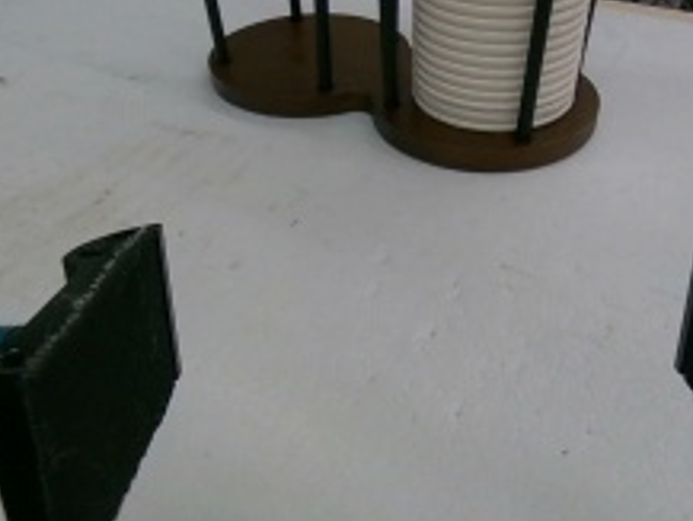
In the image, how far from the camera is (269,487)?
18.7 centimetres

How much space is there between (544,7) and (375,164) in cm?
9.3

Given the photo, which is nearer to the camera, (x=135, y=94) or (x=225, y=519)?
(x=225, y=519)

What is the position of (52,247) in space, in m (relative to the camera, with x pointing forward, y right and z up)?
(0.275, -0.114, 0.005)

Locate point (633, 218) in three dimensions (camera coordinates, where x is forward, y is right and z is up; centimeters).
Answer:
(27.2, 11.4, 1.6)

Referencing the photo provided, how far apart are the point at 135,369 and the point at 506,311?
16.3 centimetres

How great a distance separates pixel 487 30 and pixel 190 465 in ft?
0.653

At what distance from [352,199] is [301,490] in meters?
0.138

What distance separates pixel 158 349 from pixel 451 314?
147mm

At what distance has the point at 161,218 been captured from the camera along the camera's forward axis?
0.940ft

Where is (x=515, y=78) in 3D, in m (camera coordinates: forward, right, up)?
(0.289, 0.070, 0.075)

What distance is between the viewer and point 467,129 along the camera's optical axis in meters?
0.308

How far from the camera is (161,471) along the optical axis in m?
0.194

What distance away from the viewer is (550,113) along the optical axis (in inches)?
12.07

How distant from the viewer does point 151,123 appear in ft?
1.151

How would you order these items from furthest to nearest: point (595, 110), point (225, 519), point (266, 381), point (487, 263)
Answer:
point (595, 110) > point (487, 263) > point (266, 381) > point (225, 519)

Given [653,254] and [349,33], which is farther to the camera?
[349,33]

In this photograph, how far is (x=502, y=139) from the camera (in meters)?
0.301

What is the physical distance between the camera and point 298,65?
36.7 centimetres

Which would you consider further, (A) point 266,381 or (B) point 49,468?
(A) point 266,381

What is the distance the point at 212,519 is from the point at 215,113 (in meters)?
0.225

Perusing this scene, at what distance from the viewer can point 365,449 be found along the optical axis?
0.641 ft

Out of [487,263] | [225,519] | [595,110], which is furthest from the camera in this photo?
[595,110]
